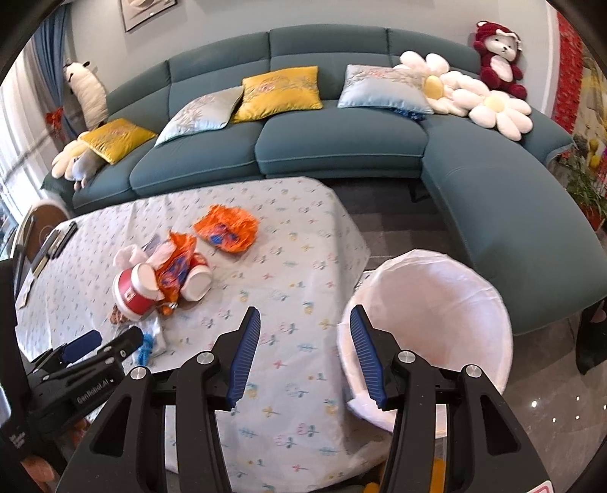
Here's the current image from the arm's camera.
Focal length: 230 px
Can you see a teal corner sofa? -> yes
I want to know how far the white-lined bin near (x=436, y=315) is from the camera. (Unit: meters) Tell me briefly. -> Estimated at 0.379 m.
